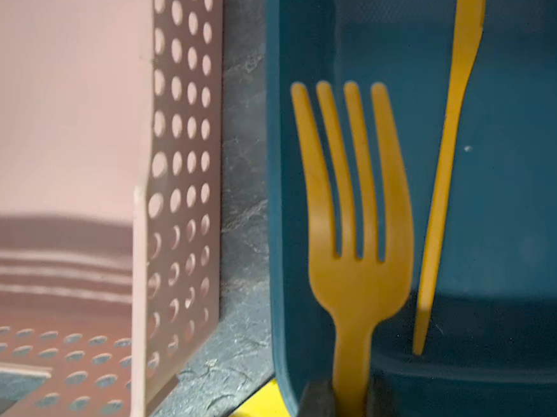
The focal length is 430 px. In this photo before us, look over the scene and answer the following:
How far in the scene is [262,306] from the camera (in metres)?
0.245

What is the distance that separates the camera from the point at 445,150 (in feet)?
0.655

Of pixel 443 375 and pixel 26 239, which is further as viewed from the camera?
pixel 26 239

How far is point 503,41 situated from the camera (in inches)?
7.30

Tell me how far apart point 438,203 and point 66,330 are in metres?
0.210

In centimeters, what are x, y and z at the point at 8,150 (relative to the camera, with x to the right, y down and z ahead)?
(-15.5, -3.4, 28.1)

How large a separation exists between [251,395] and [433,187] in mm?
149

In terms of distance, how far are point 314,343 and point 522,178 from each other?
0.401 ft

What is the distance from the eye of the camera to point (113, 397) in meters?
0.200

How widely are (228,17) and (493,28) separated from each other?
138mm

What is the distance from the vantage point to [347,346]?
0.091 meters

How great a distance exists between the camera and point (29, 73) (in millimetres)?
270

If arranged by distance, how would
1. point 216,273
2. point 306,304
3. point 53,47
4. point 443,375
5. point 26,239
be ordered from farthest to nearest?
point 26,239
point 53,47
point 216,273
point 443,375
point 306,304

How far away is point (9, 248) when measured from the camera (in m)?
0.288

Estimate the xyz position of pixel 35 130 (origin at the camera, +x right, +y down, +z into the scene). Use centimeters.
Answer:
(-13.8, -4.5, 27.4)

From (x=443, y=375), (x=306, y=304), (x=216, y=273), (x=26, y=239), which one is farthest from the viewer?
(x=26, y=239)

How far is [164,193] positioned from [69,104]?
0.402ft

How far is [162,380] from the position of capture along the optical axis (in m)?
0.195

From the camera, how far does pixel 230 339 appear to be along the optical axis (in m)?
0.254

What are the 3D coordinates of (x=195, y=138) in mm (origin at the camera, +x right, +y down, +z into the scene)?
(-37, -32, 205)

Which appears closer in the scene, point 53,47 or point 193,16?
point 193,16

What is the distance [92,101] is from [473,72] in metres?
0.209

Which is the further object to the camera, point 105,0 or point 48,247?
point 48,247
